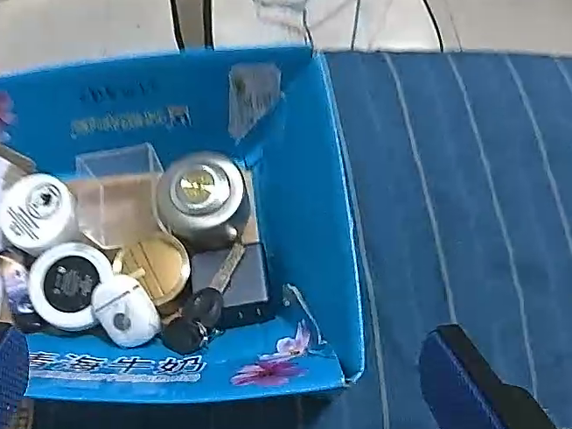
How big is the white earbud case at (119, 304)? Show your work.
True size ~ 5.5 cm
Edge pixels: (104, 281), (145, 343)
Size in pixels = sqrt((145 - 104)**2 + (343 - 281)**2) = 74 px
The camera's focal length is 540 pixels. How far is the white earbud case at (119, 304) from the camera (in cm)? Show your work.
Distance from the camera = focal length * true size / size in pixels = 540 * 5.5 / 74 = 40.1 cm
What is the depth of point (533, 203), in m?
0.429
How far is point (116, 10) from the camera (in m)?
1.019
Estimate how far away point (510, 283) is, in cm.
40.2
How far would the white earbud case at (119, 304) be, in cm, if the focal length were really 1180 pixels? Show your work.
Distance from the camera = focal length * true size / size in pixels = 1180 * 5.5 / 74 = 87.7 cm
